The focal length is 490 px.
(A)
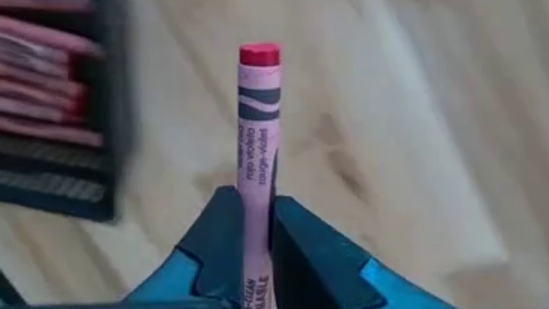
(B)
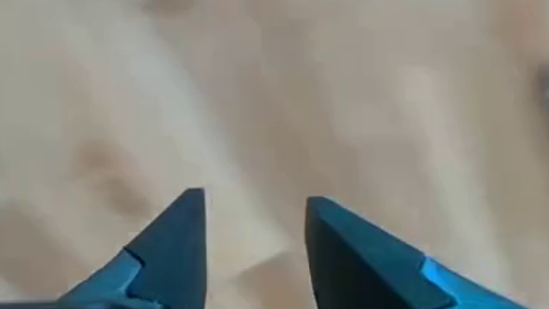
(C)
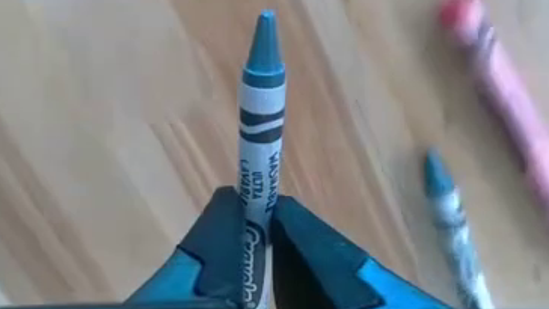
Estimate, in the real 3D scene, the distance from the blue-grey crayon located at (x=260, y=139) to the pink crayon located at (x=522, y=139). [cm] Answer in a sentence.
The distance is about 8.3 centimetres.
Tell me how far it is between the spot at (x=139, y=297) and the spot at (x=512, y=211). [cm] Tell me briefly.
Around 12.3 centimetres.
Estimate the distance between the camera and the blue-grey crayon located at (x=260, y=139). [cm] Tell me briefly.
9.3 centimetres from the camera.
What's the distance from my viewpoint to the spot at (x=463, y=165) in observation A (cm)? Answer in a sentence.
That's 24.1 centimetres.
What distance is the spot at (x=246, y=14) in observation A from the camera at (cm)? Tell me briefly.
Approximately 22.5 centimetres.
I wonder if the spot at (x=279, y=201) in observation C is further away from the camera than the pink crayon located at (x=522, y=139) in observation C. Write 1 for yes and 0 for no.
0
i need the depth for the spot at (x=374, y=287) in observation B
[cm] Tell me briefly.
Somewhere near 7.4 centimetres.
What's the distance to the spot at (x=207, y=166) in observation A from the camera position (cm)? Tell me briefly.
Around 26.8 centimetres.
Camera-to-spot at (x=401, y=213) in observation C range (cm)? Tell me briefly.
Depth: 15.6 centimetres.
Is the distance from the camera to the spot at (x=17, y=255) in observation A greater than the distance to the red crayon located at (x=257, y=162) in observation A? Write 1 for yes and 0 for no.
1
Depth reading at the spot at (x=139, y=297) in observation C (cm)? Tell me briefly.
Close to 6.2 centimetres.
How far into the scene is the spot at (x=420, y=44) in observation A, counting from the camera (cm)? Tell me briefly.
Somewhere near 21.8 centimetres.
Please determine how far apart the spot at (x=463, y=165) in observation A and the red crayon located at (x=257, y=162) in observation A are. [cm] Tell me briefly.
About 16.9 centimetres apart.
